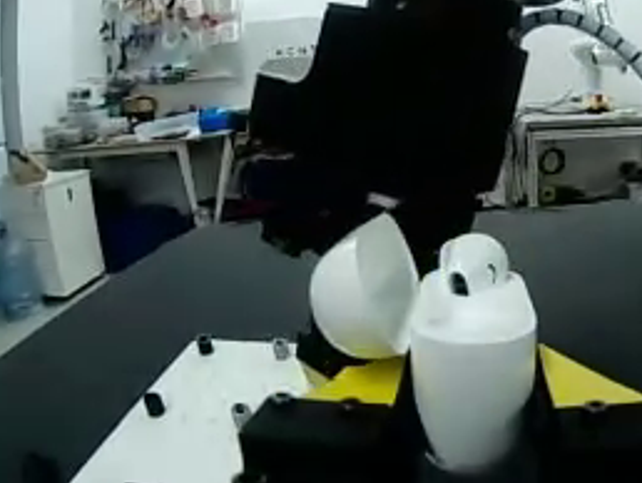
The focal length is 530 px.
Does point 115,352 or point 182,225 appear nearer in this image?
point 115,352

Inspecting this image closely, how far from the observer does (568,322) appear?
0.36 meters

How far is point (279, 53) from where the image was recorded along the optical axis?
3.12m

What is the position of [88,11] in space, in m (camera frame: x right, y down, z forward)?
(-1.886, -1.581, 3.458)

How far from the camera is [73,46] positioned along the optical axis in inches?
139.71

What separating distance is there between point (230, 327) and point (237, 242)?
0.25m

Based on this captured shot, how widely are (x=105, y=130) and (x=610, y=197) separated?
3.09m

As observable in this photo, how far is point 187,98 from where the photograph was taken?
11.032ft

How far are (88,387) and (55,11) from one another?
3880 mm

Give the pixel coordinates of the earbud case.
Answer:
(471, 362)

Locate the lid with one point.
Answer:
(362, 287)

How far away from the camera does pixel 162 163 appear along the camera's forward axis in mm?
3306

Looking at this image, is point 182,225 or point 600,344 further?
point 182,225

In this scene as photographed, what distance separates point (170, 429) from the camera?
288 mm

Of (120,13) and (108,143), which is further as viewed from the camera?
(120,13)

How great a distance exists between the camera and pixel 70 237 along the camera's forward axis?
2659 millimetres

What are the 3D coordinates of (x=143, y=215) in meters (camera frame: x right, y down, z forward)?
(-1.051, -0.115, 2.956)

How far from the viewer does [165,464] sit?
257 millimetres

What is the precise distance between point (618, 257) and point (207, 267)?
0.44 m
